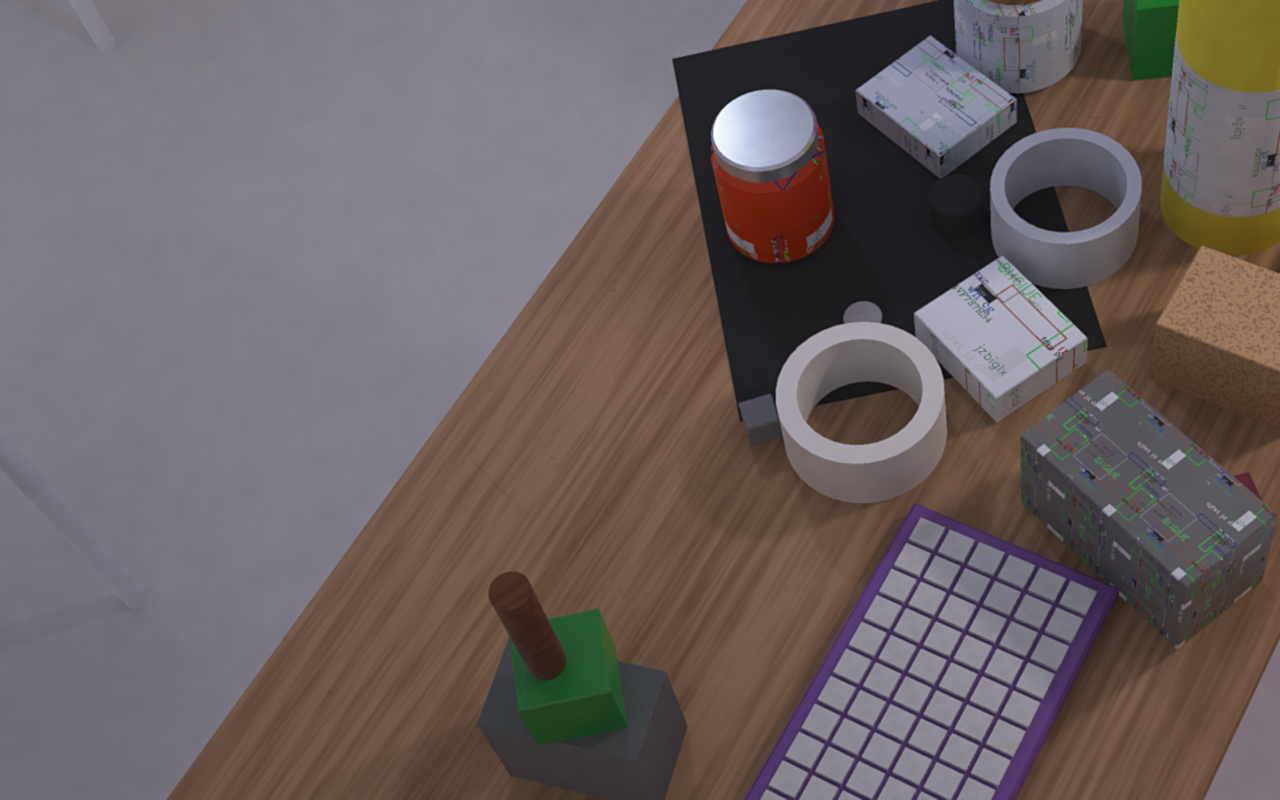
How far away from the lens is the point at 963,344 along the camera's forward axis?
1.14 metres

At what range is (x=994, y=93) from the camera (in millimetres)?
1243

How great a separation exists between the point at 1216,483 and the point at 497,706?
411 mm

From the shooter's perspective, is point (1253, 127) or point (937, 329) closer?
point (1253, 127)

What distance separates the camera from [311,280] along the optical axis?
99.10 inches

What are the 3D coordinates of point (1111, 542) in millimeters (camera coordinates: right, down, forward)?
(262, 79, 1021)

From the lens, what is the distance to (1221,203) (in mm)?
1131

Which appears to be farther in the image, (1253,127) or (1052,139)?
(1052,139)

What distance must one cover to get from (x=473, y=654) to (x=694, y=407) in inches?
8.39

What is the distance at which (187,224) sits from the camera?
2.61m

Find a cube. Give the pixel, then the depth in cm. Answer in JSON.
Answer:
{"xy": [577, 687], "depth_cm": 94.9}

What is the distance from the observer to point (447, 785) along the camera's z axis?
1071 mm

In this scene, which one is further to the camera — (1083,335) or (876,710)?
(1083,335)

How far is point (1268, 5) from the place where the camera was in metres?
0.99

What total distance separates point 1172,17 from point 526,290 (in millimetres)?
1336

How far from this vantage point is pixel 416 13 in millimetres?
2761

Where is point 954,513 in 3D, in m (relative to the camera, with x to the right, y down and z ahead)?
(0.190, 0.068, 1.108)

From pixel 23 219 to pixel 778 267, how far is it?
176.2 centimetres
